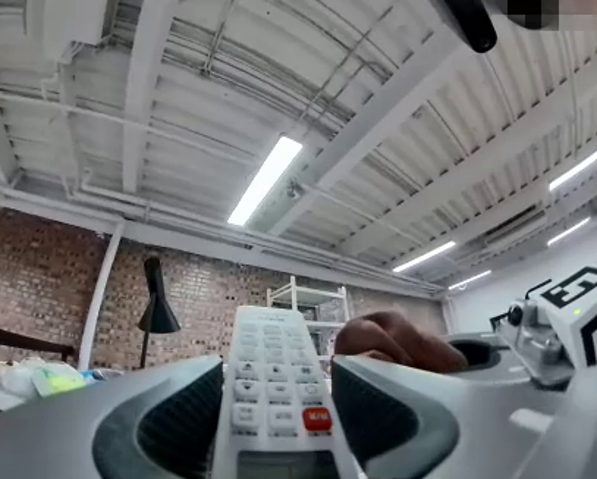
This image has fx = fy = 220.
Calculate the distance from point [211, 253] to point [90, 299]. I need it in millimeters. 1610 mm
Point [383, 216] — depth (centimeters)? 346.9 cm
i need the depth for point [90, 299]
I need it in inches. 68.2 in
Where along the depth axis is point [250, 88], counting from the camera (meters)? 1.675 m
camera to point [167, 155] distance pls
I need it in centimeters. 210.2 cm
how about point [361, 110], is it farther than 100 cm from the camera yes
